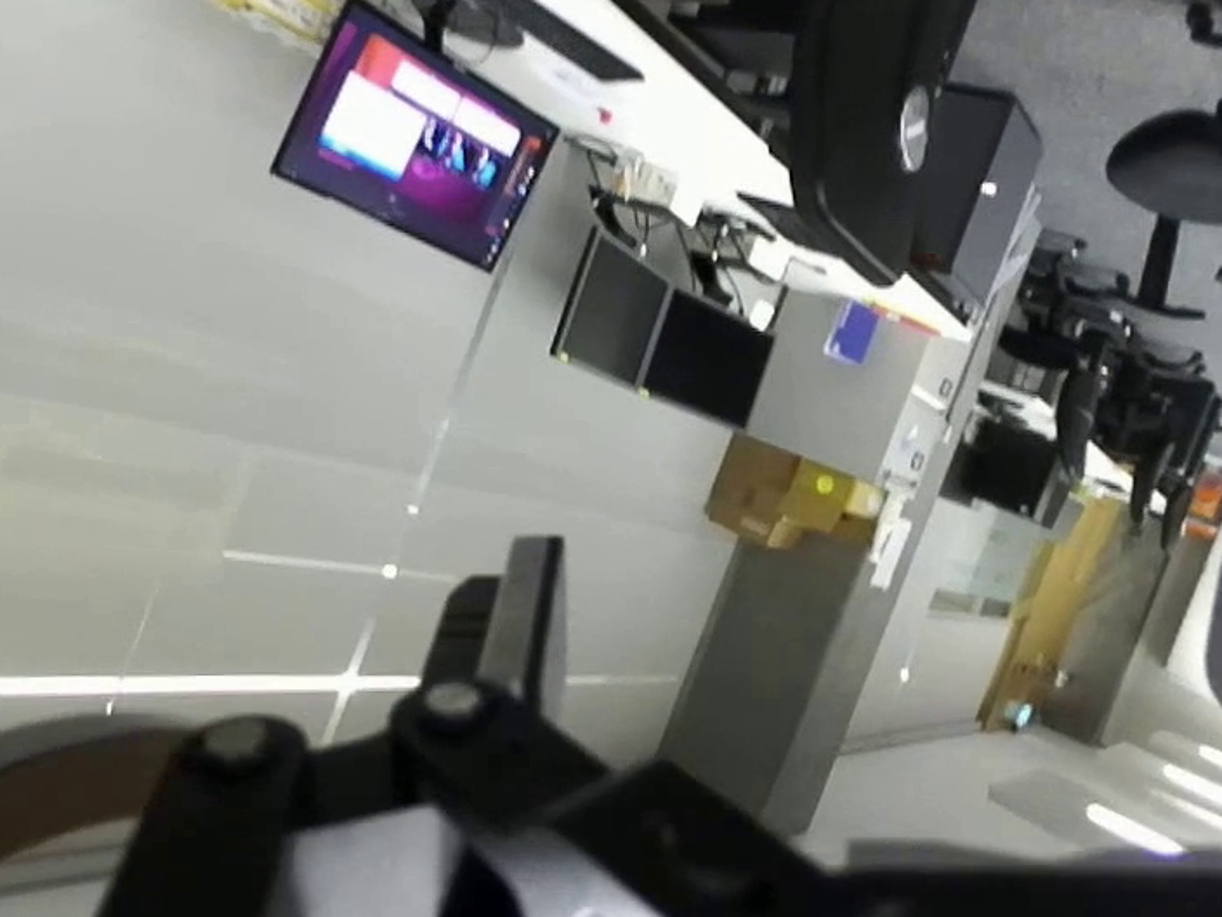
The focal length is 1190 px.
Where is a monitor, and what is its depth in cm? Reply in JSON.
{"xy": [417, 145], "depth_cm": 241.3}
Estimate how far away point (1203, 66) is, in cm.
310.1
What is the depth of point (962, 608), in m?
6.593
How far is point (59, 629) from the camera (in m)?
2.545
